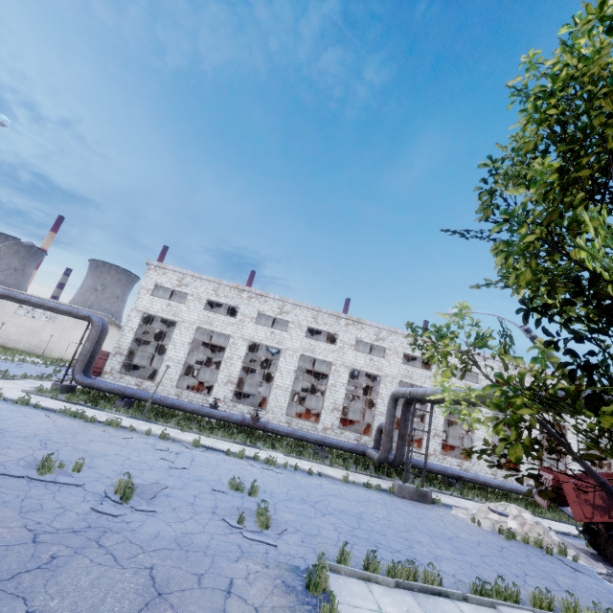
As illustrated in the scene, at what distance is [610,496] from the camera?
3.32m

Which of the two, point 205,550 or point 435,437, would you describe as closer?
point 205,550

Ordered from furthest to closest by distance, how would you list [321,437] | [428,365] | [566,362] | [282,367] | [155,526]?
[428,365] > [282,367] > [321,437] > [155,526] > [566,362]

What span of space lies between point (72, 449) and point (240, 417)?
1120 cm

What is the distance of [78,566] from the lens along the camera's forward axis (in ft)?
15.9

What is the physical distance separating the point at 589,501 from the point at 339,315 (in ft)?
61.0

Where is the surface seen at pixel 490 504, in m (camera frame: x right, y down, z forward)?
(9.05, 9.70, 15.04)

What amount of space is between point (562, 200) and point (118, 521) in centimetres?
951

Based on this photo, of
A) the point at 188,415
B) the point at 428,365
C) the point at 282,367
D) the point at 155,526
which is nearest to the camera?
the point at 155,526

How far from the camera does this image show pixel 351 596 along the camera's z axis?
593cm

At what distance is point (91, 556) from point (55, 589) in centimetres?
92

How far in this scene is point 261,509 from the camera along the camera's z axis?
8227mm

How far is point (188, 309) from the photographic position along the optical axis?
26.0 metres

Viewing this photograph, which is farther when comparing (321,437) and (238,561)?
(321,437)

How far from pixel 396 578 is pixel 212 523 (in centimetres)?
441

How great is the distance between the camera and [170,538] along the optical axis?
6.31 meters

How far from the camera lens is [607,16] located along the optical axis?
2877 mm

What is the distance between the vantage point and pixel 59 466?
830 centimetres

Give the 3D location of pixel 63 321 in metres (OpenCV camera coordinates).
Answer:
(-34.88, 2.13, 44.03)

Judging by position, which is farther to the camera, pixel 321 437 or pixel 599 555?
pixel 321 437

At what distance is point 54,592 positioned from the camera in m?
4.25

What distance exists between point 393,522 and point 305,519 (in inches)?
153

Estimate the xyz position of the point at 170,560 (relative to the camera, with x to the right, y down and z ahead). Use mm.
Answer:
(-2475, 4644, 5598)
